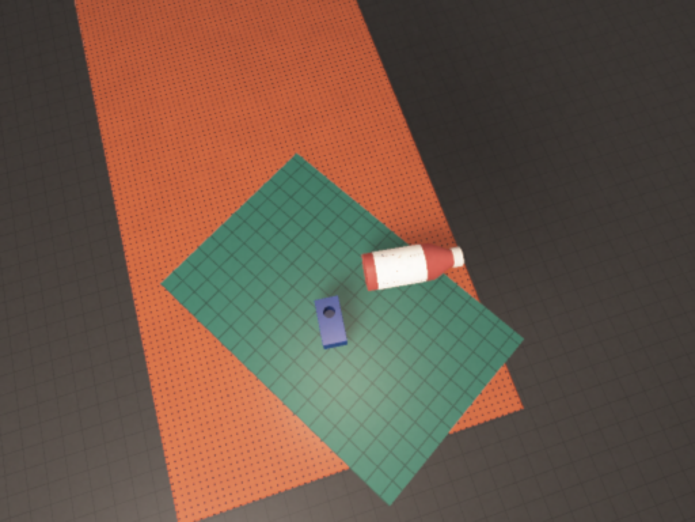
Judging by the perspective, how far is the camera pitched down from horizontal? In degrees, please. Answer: Around 72 degrees.
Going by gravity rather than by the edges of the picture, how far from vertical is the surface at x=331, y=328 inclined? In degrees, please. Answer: Around 90 degrees.
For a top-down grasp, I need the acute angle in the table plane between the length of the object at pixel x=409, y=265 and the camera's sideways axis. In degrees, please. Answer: Around 10 degrees.
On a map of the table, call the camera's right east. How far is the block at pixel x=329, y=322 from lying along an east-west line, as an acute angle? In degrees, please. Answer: Around 79 degrees.
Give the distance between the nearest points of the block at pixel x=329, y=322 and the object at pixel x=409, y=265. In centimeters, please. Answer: Around 4.7 cm.
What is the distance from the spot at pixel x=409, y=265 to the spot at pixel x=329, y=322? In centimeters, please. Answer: Around 14.4 cm.
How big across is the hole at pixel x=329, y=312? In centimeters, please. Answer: Around 1.8 cm.
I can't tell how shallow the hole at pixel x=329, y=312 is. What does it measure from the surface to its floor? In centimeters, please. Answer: Around 2.6 cm.
